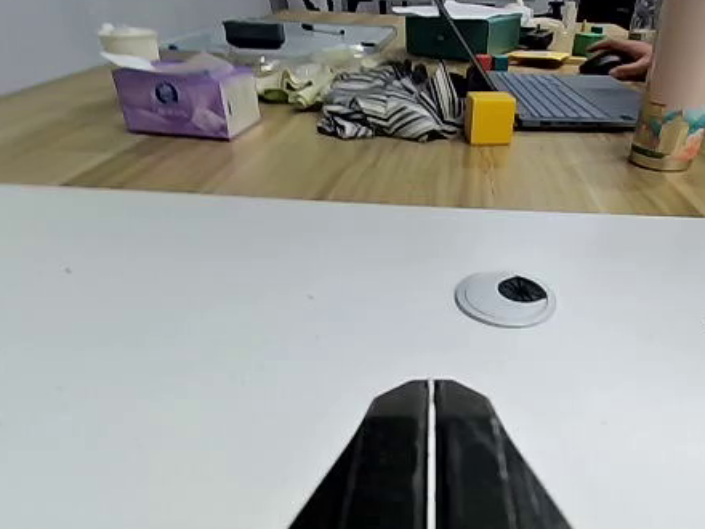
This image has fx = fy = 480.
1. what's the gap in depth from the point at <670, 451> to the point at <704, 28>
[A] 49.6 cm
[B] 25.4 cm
B
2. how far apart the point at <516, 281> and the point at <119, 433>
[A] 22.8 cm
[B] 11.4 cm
A
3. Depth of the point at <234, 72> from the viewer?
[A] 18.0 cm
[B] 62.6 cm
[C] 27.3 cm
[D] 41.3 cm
B
